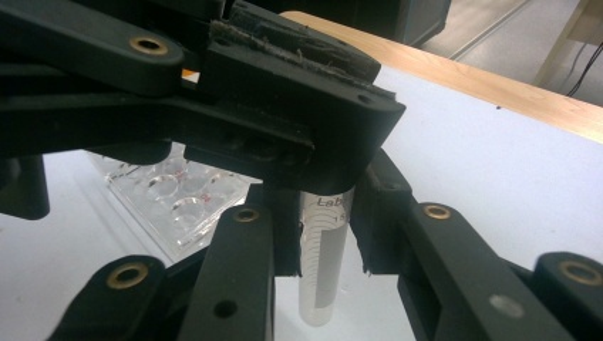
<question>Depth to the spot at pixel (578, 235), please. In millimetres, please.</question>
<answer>Roughly 209 mm</answer>
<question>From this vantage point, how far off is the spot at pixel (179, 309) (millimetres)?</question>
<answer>Roughly 62 mm</answer>
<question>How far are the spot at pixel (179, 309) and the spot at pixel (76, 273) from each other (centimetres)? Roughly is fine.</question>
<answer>Roughly 19 cm</answer>
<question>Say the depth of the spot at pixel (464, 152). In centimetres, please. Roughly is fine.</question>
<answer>Roughly 27 cm</answer>
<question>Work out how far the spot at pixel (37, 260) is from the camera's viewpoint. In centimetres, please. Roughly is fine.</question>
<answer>Roughly 21 cm</answer>
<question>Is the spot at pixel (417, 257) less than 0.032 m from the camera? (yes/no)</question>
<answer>No</answer>
